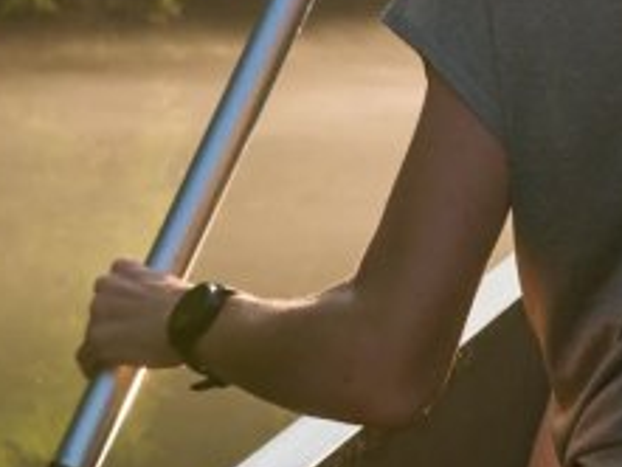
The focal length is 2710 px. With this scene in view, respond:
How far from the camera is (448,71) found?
161cm

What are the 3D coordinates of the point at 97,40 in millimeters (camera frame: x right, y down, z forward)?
(-1313, -1184, 16681)

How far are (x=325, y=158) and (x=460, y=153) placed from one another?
38.9 feet

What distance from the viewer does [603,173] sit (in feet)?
5.31

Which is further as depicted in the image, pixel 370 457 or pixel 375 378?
pixel 370 457

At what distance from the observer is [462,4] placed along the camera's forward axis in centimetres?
161

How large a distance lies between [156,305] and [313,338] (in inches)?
8.4

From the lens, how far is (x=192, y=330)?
6.15 ft

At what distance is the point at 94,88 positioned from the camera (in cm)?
1515

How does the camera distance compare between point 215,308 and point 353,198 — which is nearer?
point 215,308

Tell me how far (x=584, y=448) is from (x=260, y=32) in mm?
746

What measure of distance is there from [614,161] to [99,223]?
9.43 meters

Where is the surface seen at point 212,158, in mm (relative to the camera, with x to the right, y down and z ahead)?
(-85, -65, 2359)

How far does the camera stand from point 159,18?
17.3 m

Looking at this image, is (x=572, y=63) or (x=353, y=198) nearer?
(x=572, y=63)

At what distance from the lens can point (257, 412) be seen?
7.74 m

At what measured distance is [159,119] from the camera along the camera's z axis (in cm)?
1401

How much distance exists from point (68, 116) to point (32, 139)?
740 mm

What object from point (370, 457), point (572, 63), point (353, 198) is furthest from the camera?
point (353, 198)

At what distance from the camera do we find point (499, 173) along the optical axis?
5.34 feet

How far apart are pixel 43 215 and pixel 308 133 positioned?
3.42 meters

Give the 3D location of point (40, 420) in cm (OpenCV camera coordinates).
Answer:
(-74, 52, 753)

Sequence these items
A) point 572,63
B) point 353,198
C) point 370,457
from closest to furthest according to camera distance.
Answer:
point 572,63
point 370,457
point 353,198
